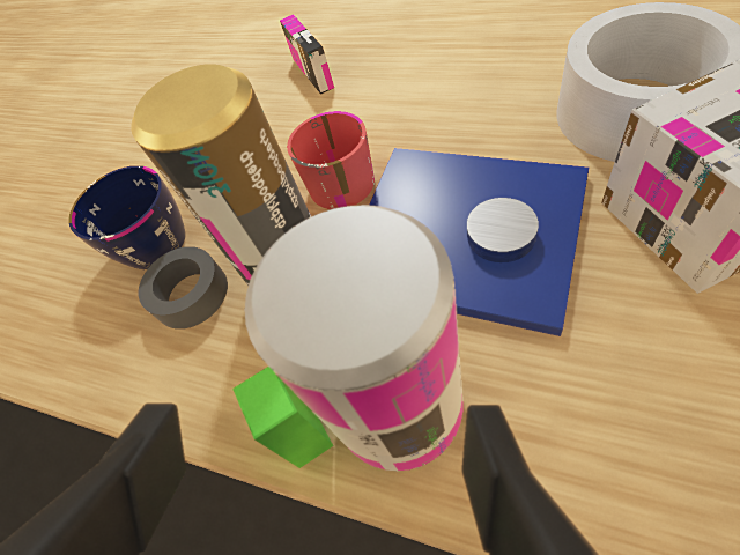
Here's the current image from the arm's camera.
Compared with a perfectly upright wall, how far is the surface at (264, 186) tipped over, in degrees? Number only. 0
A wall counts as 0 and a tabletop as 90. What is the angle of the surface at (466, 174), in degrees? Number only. 90
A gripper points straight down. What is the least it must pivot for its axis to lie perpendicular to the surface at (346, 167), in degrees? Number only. 88
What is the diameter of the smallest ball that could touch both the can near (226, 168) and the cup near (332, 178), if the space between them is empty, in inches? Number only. 1.1
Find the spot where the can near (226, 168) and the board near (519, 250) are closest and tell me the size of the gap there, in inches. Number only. 0.3
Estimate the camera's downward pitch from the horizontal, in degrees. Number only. 55
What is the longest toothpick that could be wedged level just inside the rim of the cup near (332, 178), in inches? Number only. 1.9
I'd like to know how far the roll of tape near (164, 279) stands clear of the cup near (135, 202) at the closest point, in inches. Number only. 0.3
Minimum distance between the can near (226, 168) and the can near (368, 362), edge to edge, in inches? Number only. 2.0
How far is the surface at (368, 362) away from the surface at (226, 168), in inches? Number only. 4.4
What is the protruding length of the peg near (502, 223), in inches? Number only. 0.4
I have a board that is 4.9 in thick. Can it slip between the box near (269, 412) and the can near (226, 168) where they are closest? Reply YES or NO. NO
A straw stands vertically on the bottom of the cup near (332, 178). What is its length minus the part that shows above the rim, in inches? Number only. 1.6
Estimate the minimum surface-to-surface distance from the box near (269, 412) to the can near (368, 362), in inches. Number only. 0.2
